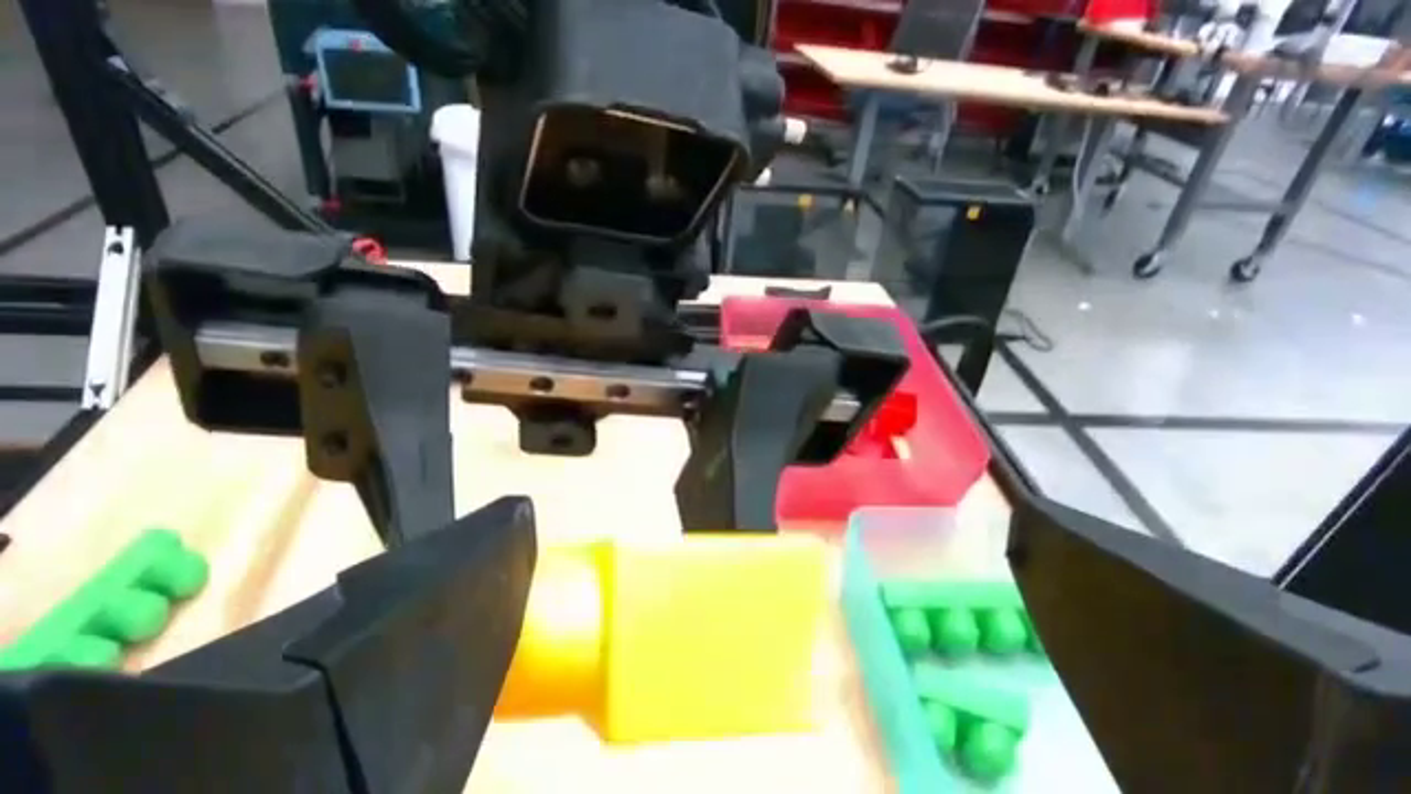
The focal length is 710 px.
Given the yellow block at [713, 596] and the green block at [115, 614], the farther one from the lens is the green block.
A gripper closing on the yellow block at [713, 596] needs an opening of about 36 mm.
